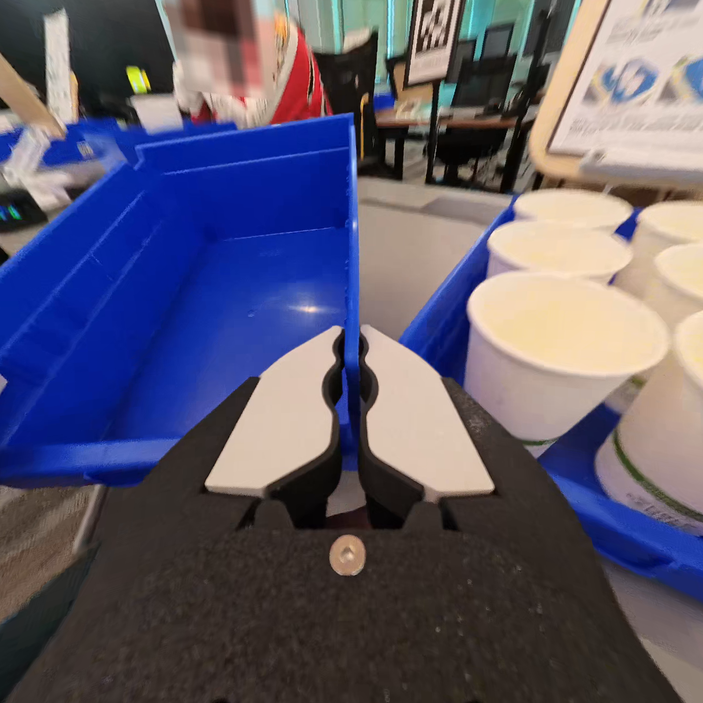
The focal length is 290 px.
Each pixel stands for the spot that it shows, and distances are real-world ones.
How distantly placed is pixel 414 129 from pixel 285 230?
2.775 m

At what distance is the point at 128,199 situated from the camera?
25.9cm

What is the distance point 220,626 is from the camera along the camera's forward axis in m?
0.042

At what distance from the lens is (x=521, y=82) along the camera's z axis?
80.97 inches

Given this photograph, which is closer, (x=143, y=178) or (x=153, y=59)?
(x=143, y=178)

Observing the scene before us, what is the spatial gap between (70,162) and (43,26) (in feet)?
8.735

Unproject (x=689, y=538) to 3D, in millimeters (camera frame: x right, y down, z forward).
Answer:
(154, 85, 134)

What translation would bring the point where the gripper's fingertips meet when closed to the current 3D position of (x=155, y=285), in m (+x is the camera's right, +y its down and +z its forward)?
(-0.180, -0.052, 0.129)

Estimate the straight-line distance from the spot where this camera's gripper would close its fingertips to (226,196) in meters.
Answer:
0.268

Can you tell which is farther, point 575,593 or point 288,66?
point 288,66

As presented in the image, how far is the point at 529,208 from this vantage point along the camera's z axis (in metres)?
0.273

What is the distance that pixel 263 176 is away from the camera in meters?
0.301

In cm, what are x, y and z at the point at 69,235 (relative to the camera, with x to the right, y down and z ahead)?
(-19.8, -8.1, 20.7)

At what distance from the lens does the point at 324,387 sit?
9.2 cm

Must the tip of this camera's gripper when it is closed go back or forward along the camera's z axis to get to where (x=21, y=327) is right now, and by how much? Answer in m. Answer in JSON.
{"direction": "forward", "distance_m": 0.032}

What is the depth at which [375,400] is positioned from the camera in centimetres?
8.6

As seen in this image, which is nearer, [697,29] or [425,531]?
[425,531]

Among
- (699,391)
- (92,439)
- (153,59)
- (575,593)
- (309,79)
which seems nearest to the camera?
(575,593)

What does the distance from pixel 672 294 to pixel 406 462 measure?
0.215m

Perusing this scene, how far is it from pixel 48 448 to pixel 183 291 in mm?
187

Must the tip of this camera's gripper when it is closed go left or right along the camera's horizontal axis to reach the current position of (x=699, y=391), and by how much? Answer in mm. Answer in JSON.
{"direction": "right", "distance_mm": 149}

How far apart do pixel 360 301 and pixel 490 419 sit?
0.310m

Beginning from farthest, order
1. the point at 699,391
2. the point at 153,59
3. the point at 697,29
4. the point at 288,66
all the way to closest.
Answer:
1. the point at 153,59
2. the point at 288,66
3. the point at 697,29
4. the point at 699,391

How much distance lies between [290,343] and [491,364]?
0.149 m

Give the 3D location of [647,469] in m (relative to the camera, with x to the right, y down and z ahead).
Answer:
(0.160, 0.064, 0.159)

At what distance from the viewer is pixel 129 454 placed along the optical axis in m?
0.136

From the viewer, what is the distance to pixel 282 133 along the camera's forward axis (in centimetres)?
27.7
